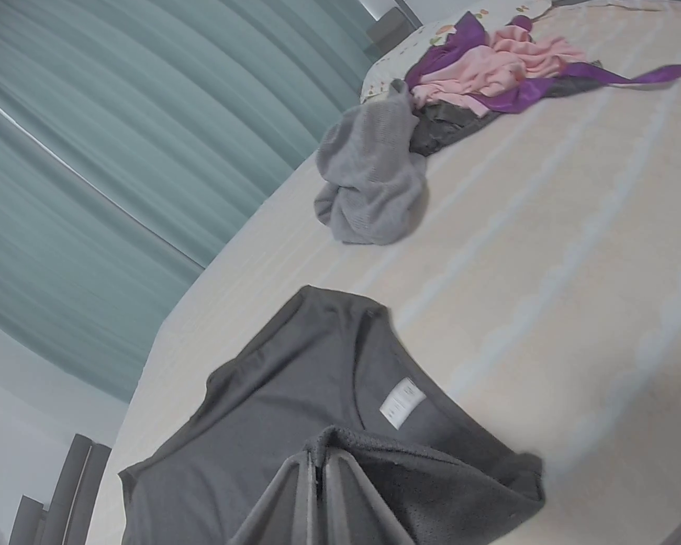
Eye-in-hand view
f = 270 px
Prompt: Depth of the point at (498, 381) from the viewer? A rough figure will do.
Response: 6 in.

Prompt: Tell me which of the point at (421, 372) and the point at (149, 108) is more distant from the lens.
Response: The point at (149, 108).

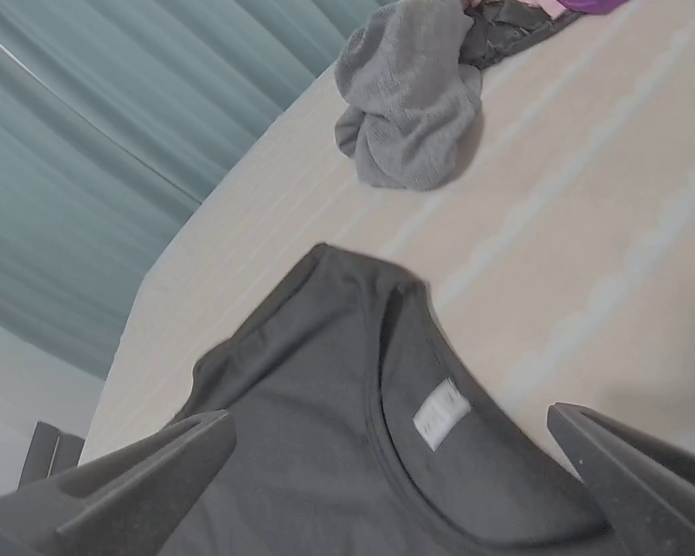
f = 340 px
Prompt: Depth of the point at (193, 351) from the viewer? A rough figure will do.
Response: 19 in.

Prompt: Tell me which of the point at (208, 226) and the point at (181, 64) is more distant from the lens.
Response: The point at (181, 64).

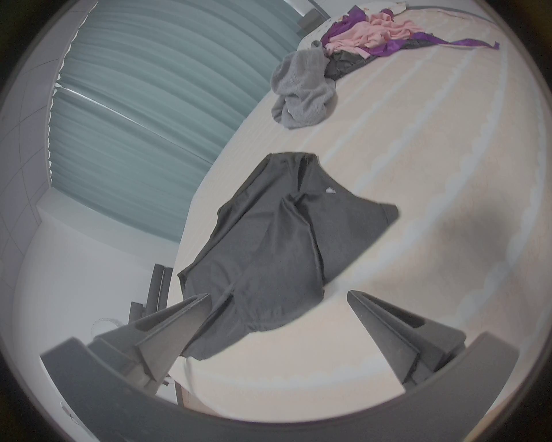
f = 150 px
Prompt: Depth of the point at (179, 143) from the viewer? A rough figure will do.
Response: 49 in.

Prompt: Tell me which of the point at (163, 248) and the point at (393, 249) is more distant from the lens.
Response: The point at (163, 248).

